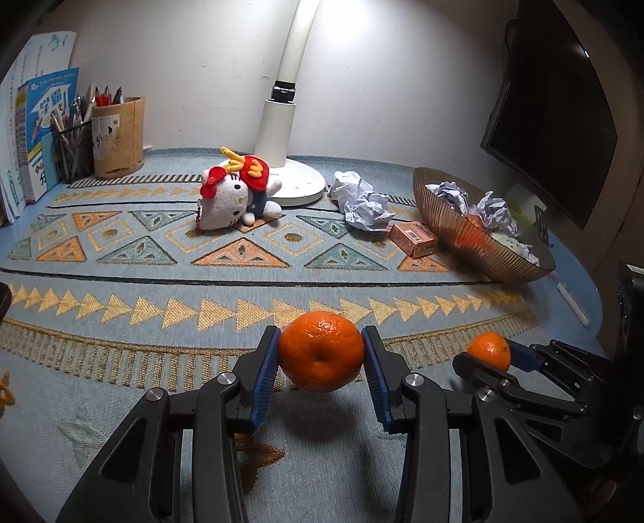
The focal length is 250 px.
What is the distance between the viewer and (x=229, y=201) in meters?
0.214

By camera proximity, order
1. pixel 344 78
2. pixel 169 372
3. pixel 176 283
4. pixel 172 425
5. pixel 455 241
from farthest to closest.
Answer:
pixel 344 78, pixel 455 241, pixel 176 283, pixel 169 372, pixel 172 425

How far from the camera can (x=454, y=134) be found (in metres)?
0.428

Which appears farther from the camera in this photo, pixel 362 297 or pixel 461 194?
pixel 461 194

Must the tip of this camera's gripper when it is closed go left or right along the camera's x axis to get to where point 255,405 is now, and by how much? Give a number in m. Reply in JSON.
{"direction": "left", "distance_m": 0.021}

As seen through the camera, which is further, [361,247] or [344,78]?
[344,78]

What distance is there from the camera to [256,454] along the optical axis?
0.101m

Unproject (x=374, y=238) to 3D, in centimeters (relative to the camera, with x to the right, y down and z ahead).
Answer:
(6.7, -3.6, 29.0)

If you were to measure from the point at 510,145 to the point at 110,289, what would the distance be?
64.1 centimetres

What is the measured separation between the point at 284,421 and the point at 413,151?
511 mm

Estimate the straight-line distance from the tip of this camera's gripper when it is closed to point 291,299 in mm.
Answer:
64

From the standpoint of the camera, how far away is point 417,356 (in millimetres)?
174

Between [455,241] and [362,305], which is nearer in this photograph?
[362,305]

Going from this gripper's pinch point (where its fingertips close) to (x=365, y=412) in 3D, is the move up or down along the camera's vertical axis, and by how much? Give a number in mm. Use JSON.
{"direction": "down", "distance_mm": 55}

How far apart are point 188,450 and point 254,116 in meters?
0.439

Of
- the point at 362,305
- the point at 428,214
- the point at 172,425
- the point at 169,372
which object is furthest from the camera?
the point at 428,214

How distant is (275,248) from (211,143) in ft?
0.917

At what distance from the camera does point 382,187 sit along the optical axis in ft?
1.429

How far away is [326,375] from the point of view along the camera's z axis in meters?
0.099

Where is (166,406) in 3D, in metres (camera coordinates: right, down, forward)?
(-0.051, 0.046, 0.061)

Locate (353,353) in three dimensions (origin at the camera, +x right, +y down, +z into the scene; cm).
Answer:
(1.5, 3.7, 10.4)

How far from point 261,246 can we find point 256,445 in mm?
171

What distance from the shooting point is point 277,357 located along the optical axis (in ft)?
0.362

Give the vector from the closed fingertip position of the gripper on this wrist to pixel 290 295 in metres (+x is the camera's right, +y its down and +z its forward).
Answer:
(-0.022, -0.014, 0.063)

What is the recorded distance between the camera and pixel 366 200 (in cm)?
27.1

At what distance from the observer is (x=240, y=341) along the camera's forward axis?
5.99 inches

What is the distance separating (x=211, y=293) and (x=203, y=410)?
12.5 centimetres
